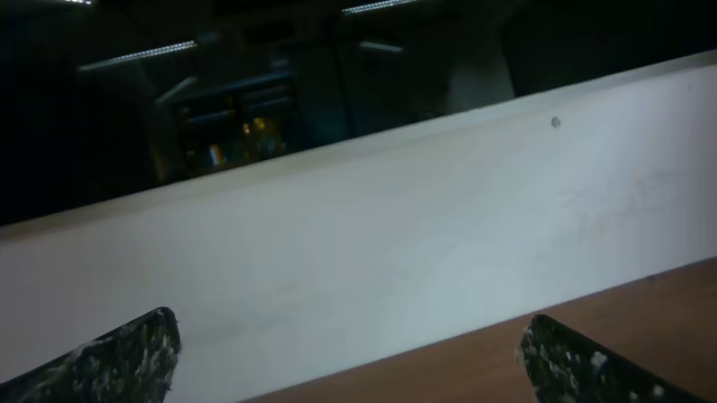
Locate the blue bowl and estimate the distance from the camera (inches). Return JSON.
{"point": null, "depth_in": null}
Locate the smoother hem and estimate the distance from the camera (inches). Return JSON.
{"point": null, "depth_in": null}
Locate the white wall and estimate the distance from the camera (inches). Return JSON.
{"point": [371, 246], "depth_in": 24.9}
